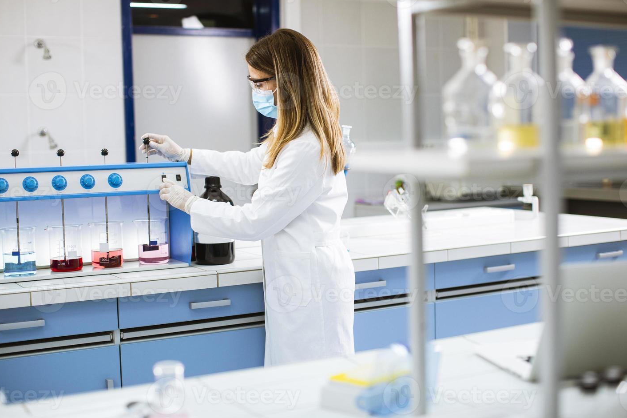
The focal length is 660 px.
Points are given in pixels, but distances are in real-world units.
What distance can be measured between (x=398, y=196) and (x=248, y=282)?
1094 mm

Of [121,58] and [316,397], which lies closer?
[316,397]

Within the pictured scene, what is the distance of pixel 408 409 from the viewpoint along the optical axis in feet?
3.86

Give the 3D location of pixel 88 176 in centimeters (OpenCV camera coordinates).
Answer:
(-75, -11, 220)

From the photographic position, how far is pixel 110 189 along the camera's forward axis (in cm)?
225

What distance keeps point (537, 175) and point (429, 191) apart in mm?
4416

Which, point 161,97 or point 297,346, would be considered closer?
point 297,346

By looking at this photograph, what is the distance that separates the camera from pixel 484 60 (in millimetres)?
1118

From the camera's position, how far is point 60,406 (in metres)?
1.21

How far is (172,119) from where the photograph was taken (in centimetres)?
475

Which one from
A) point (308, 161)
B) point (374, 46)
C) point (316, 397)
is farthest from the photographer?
point (374, 46)

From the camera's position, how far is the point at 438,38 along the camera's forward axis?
5509mm

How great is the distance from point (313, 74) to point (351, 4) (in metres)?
3.15

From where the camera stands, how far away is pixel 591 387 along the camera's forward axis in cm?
123

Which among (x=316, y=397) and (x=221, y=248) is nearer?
(x=316, y=397)

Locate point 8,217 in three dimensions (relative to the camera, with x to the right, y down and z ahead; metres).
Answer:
(-1.01, 0.03, 2.18)

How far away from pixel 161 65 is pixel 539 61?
161 inches

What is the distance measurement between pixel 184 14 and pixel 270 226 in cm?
328

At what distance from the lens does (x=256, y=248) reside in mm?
2770

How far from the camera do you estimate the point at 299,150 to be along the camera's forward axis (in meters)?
2.03

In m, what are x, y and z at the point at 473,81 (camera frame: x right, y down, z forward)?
(0.25, -0.20, 1.02)

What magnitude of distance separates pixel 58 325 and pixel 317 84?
110cm

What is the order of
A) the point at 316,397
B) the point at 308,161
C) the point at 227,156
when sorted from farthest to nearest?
the point at 227,156, the point at 308,161, the point at 316,397
